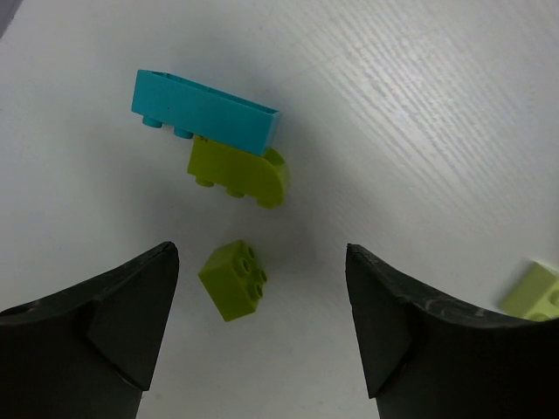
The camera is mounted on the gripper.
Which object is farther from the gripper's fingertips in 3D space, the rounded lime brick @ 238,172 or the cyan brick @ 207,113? cyan brick
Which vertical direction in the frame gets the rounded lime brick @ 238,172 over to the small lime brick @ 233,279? down
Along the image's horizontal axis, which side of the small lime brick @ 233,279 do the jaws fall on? right
